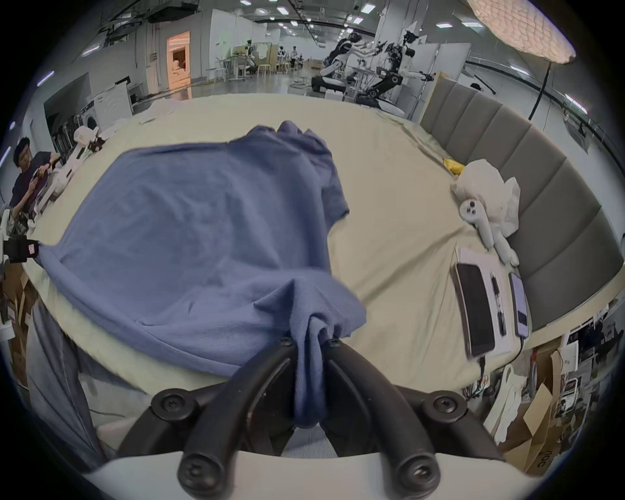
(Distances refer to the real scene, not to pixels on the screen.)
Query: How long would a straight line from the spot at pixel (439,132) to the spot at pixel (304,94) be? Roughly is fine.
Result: ~319 cm
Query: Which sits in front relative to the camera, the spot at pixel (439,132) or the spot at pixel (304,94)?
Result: the spot at pixel (439,132)
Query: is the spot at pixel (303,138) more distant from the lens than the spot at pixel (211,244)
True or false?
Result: true
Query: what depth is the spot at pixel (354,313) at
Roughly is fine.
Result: ~18 cm
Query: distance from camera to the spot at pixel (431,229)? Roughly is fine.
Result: ~30 cm
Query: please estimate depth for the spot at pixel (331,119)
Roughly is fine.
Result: ~53 cm
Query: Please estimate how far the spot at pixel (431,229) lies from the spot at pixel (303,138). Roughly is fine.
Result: ~31 cm
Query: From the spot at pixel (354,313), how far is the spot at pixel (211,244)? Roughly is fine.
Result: ~18 cm
